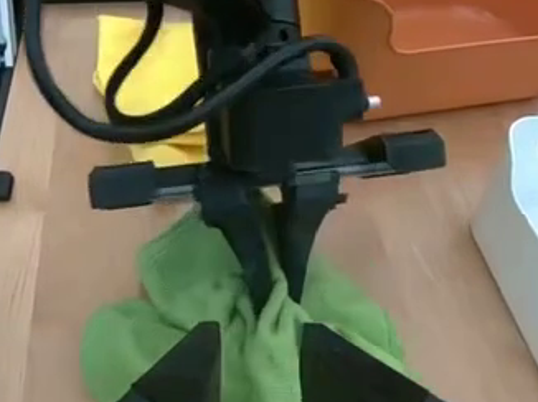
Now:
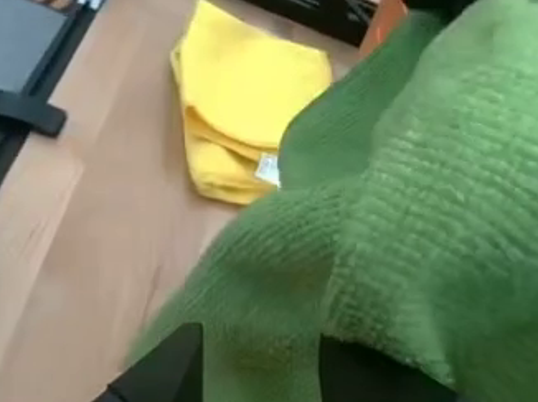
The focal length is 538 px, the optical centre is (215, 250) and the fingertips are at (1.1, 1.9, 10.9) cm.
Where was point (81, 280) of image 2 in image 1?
[71, 320]
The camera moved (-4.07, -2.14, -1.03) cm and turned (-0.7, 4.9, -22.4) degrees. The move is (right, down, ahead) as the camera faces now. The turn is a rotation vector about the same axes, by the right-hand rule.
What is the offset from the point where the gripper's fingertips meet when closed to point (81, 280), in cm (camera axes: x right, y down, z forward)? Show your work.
In image 1: (71, 320)
Lens distortion: small
Without the rotation = (71, 320) rotated by (0.7, -4.9, 22.4) degrees = (7, 245)
Shift in x = 7 − 81 = -74 px
Pixels from centre = 7 − 215 = -208 px
Depth = (focal length × move right − pixels from centre × move ahead) / shift = (538 × (-4.07) − (-208) × (-1.03)) / (-74) = (-2189.66 − 214.24) / (-74) = -2403.9 / (-74) = 32.5 cm
Right of the camera = (x − centre x) × depth / focal length = (81 − 215) × 32.5 / 538 = -8.1 cm
Down from the camera = (y − centre y) × depth / focal length = (280 − 250) × 32.5 / 538 = 1.8 cm
From the fingertips = (right, down, depth) − fingertips = (-8.1, 1.8, 32.5) − (1.1, 1.9, 10.9) = (-9.2, -0.1, 21.6) cm
Between the fingers? no
